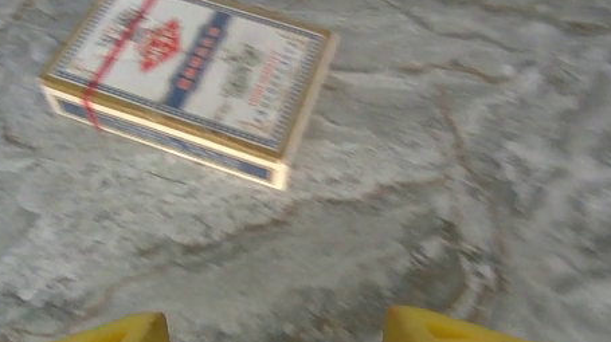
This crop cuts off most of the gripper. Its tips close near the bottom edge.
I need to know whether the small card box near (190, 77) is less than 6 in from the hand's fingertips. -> Yep
